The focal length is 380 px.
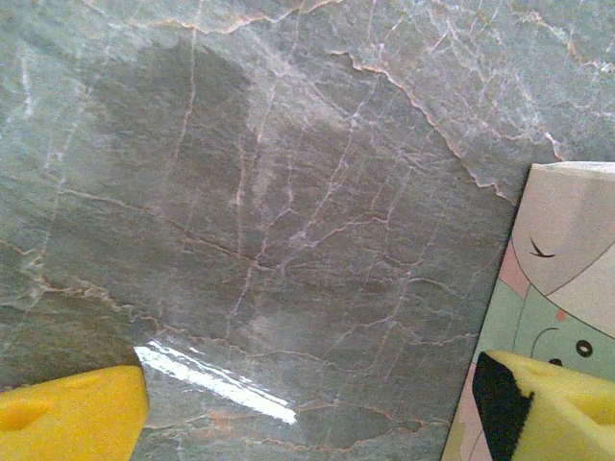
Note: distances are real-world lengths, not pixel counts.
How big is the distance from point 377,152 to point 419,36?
0.03 meters

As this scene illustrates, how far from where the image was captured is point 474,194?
0.351 ft

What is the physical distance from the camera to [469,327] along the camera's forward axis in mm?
122

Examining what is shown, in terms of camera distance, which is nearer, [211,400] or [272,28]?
[272,28]

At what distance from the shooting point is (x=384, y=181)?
0.319 ft

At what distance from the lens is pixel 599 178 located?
0.293 feet

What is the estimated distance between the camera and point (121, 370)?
0.279 ft

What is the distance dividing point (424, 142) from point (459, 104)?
14 mm

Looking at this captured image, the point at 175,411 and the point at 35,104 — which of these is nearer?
the point at 35,104

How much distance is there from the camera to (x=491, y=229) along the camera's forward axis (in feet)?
0.37

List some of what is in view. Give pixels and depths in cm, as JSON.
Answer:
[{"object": "bag", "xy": [567, 250], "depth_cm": 9.5}]

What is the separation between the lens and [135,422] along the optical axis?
9.0cm

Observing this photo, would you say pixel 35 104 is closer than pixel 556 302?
Yes

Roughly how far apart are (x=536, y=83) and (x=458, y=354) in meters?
0.09

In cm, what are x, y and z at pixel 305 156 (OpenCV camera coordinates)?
(0.1, -1.8, 8.9)

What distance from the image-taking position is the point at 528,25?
0.317 feet

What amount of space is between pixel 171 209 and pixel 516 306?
0.10m

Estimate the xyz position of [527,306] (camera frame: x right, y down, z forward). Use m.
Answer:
(0.063, 0.021, 0.106)
